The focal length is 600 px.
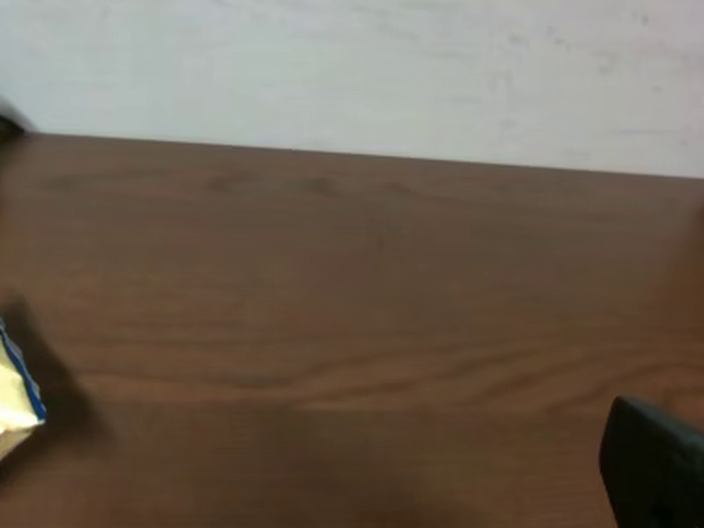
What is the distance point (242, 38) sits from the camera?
55.2cm

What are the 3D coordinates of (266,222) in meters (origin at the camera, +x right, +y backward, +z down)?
(-0.070, -0.487, -0.034)

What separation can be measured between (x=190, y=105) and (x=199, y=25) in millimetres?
77

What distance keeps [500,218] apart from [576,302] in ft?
0.40

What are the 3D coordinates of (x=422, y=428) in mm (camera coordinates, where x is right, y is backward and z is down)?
(37, -332, 88)

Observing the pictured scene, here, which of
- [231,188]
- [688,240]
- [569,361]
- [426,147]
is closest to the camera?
[569,361]

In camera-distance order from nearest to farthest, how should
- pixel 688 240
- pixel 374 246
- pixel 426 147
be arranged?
pixel 374 246, pixel 688 240, pixel 426 147

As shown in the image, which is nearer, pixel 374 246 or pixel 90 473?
pixel 90 473

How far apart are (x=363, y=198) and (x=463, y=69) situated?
0.576 feet

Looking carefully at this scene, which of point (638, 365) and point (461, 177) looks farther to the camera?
point (461, 177)

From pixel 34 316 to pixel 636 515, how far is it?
343 mm

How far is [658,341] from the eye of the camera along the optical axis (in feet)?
1.44

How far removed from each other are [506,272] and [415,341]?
12.8 centimetres

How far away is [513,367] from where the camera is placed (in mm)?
388

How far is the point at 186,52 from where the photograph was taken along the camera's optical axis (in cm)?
55.0

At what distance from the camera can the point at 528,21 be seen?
59.4 cm

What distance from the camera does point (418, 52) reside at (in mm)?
591

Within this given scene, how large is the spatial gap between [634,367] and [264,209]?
0.963 feet

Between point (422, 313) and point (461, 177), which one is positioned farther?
point (461, 177)

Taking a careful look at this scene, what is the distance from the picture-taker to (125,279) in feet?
1.29

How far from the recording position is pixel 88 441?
0.28 m

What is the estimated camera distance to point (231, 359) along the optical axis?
0.35 m

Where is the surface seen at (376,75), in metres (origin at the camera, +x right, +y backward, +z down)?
(0.023, -0.595, -0.187)
